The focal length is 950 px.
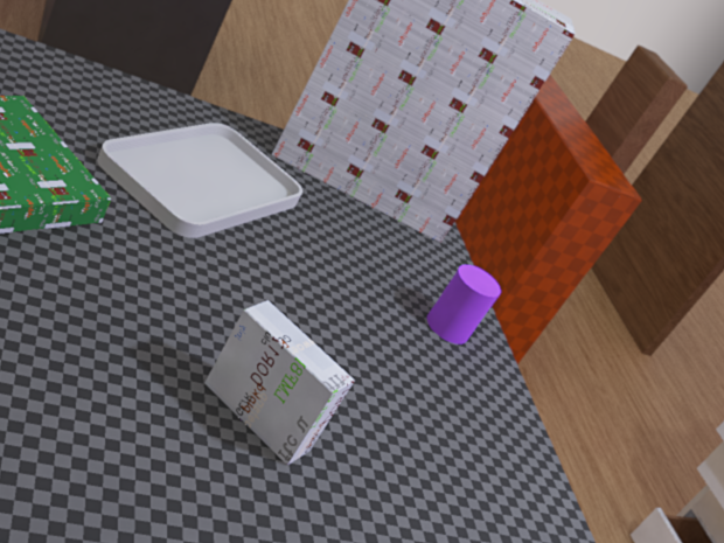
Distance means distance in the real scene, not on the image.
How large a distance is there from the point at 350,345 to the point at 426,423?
0.311ft

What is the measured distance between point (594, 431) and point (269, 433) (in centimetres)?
186.8

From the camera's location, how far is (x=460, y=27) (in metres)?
0.93

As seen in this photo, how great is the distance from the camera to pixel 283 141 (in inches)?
39.77

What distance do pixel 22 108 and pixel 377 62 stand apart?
1.132 feet

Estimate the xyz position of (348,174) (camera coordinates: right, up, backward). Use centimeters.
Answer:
(-1.4, 10.4, -101.9)

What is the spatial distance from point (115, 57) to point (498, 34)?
1.73m

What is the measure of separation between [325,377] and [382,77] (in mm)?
424

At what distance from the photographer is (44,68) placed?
937 mm

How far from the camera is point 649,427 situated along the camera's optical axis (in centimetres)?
253.6

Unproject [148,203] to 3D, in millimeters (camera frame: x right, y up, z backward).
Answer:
(-186, 59, -826)

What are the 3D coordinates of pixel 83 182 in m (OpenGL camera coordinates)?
(-0.226, 0.072, -0.770)

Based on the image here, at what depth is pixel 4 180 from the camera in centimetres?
72.3

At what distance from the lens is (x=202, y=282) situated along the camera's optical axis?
78.4 cm

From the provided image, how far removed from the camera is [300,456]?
2.214 feet

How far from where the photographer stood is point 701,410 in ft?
9.04

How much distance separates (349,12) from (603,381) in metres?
1.90

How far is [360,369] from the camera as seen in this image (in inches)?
31.20
